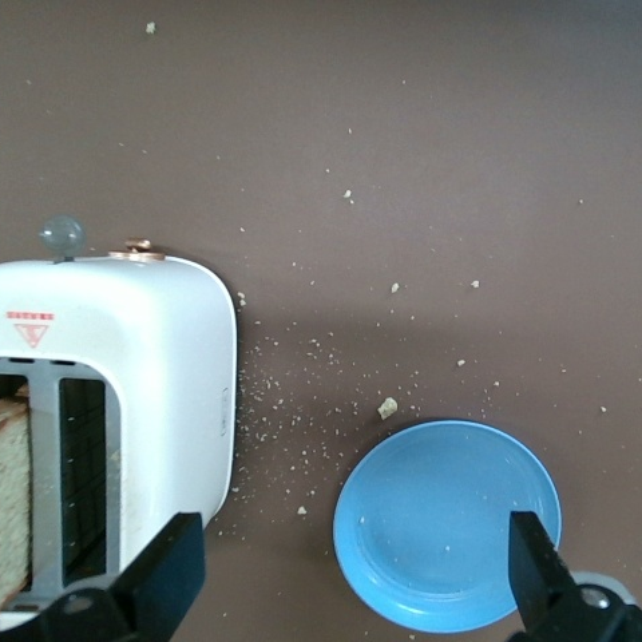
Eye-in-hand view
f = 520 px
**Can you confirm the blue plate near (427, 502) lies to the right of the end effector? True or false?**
true

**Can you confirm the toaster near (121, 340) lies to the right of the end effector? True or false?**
false

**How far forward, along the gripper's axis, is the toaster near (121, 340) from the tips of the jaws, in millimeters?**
116

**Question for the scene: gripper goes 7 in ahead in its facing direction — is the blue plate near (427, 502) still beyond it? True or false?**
true

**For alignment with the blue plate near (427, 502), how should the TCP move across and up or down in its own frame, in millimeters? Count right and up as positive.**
[42, -120]

